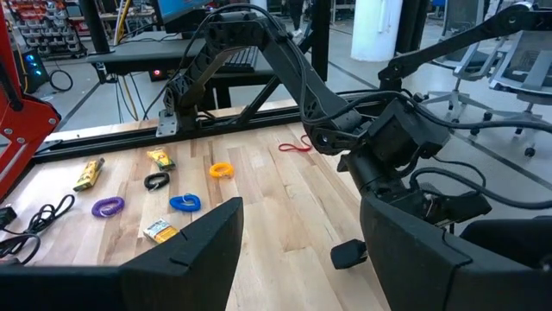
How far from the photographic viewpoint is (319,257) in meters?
0.40

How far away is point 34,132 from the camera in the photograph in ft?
1.02

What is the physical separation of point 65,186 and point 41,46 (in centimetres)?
658.4

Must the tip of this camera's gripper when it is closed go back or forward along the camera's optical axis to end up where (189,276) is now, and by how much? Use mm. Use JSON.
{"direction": "back", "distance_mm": 53}

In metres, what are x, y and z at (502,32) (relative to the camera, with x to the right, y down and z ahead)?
(0.262, -0.147, 0.324)

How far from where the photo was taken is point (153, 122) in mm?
802

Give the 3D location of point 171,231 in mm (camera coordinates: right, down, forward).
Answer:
(-166, 112, 431)

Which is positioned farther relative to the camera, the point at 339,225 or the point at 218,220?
the point at 339,225

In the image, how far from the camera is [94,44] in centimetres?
100.9

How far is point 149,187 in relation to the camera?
552 millimetres

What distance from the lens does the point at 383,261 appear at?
8.9 centimetres

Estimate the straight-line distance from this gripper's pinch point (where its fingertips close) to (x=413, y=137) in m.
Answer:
0.25

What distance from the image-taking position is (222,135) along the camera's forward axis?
2.418ft

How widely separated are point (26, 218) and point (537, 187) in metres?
2.49

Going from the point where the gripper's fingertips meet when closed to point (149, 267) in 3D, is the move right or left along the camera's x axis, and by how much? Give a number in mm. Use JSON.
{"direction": "left", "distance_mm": 36}

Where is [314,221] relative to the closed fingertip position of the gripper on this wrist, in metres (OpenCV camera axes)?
(0.049, 0.085, 0.351)

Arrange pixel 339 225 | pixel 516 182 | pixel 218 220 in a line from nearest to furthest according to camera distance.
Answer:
pixel 218 220
pixel 339 225
pixel 516 182

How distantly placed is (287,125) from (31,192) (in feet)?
1.93

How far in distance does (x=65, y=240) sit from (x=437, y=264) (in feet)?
1.81

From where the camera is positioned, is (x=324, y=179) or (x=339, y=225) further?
(x=324, y=179)

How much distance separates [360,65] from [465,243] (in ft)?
15.20

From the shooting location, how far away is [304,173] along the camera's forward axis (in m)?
0.58

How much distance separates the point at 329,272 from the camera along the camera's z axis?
377 mm

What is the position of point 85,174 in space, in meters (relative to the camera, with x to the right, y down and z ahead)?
(-0.401, 0.033, 0.576)

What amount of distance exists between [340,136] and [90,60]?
102.8 cm

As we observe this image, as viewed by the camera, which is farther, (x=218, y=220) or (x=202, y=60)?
(x=202, y=60)

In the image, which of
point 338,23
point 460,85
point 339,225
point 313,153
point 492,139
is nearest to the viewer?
point 339,225
